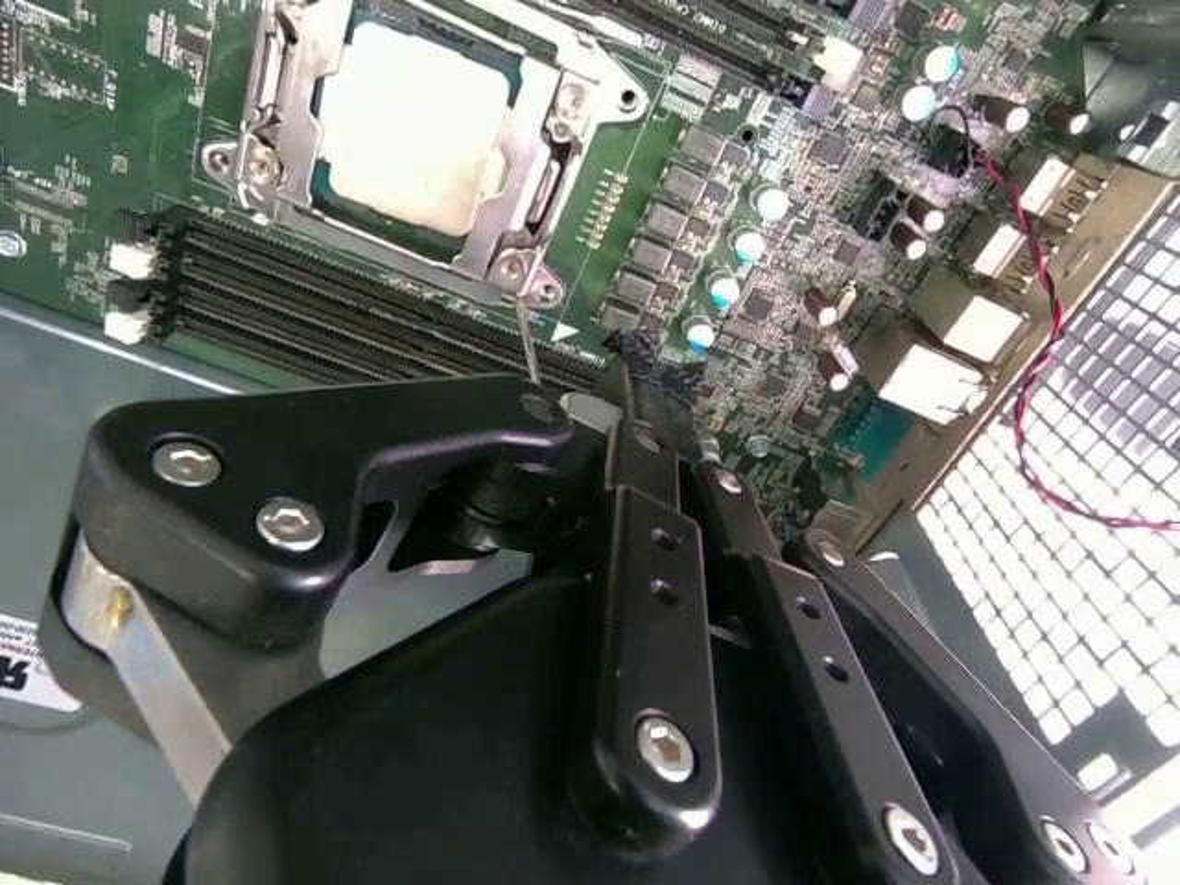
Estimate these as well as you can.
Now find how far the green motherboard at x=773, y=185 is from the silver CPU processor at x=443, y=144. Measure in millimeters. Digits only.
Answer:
87
